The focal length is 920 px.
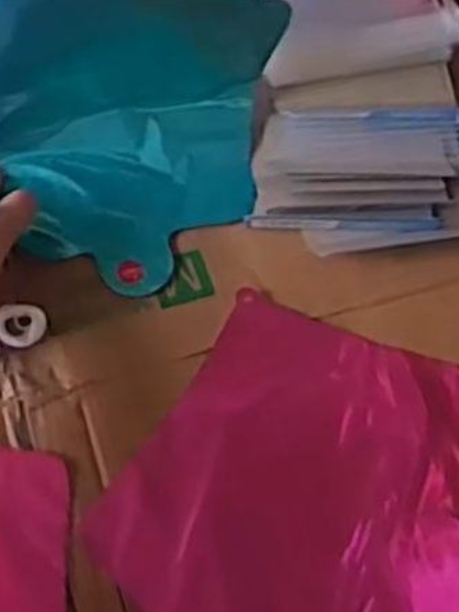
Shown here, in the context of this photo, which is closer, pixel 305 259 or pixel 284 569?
pixel 284 569

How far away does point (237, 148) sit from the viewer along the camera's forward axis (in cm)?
58.6

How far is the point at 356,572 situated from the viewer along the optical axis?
0.483m

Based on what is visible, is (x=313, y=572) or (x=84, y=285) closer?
(x=313, y=572)

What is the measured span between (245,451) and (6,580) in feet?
0.460

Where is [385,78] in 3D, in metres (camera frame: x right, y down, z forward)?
(0.115, -0.167, 0.682)

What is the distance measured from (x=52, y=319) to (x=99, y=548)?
13.3 centimetres

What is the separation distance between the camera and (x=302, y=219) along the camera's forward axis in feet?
1.836

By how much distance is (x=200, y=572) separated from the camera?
47.5cm

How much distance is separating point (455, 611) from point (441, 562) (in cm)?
2.5

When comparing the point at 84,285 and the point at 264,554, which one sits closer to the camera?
the point at 264,554

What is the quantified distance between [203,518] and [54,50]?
0.879 feet

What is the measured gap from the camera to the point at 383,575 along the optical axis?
483 mm

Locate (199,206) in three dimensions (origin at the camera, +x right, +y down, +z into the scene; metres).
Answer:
(-0.018, -0.061, 0.567)

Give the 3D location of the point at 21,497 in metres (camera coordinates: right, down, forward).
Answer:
(-0.110, 0.101, 0.486)

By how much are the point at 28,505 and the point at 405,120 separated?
0.331 meters

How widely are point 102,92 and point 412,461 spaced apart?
0.276m

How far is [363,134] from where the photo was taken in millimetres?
590

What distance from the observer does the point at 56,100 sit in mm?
546

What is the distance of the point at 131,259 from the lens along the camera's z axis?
1.792 feet

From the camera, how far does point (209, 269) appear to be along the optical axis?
0.554 meters
